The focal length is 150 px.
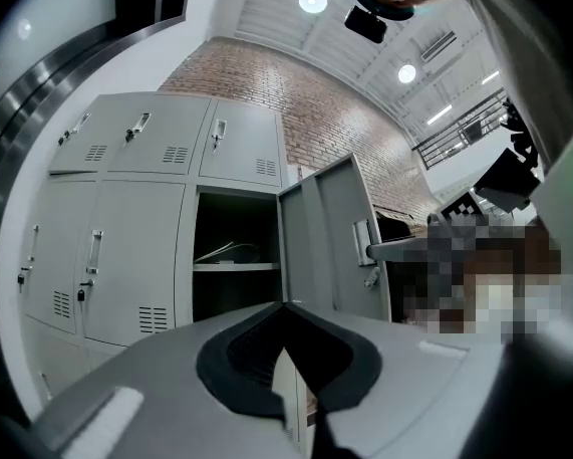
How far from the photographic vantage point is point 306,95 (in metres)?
1.623

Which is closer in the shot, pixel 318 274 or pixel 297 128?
pixel 318 274

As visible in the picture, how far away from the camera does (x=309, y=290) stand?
349 millimetres

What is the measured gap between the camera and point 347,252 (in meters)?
0.291

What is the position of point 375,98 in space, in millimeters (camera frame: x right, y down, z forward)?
(2632, -3733, 3195)

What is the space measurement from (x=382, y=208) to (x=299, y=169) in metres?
0.731

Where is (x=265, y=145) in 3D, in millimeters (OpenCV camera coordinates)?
(-75, -311, 509)

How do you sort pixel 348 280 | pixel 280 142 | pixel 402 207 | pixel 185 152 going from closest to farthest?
pixel 348 280 < pixel 185 152 < pixel 280 142 < pixel 402 207

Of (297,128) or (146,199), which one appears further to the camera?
(297,128)

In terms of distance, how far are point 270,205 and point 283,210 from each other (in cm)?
6.3

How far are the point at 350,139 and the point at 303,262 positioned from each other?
193.3 centimetres

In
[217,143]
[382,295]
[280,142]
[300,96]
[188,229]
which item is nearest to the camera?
[382,295]

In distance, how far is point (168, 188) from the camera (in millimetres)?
328

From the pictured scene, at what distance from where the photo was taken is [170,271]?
0.930ft

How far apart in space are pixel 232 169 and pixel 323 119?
67.91 inches

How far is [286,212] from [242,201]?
14.4 centimetres

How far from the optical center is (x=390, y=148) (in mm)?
2315

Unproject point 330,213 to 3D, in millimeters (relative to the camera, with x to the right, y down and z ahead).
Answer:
(100, -36, 334)

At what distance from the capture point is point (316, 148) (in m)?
1.306

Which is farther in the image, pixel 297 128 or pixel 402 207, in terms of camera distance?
pixel 402 207

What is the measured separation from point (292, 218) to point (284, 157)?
26.0cm

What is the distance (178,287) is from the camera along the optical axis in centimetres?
28.2

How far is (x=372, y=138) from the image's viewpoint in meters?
2.044
